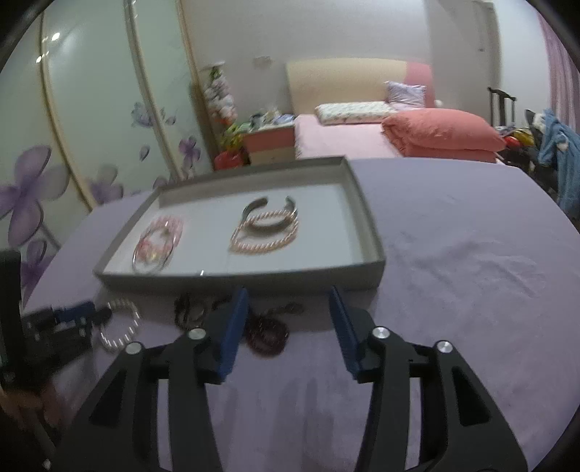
Input: In terms of depth, which comes first from the camera: the surface at (167,89) or the metal cuff near (269,227)?
(1) the metal cuff near (269,227)
(2) the surface at (167,89)
Output: (1) the metal cuff near (269,227)
Input: Compute the depth of the surface at (105,269) in camera coordinates.
(1) 129 mm
(2) 216 mm
Output: (2) 216 mm
Input: How much distance separates the camera from the surface at (246,75)?
(1) 775 mm
(2) 1676 mm
Output: (2) 1676 mm
Input: does the surface at (440,346) sit closer to the lens than the surface at (133,338) does
(1) No
(2) Yes
Output: (2) Yes
Input: How far is it from the surface at (167,89) over to the surface at (440,346)?
(1) 2731 mm
(2) 1947 mm
Output: (2) 1947 mm
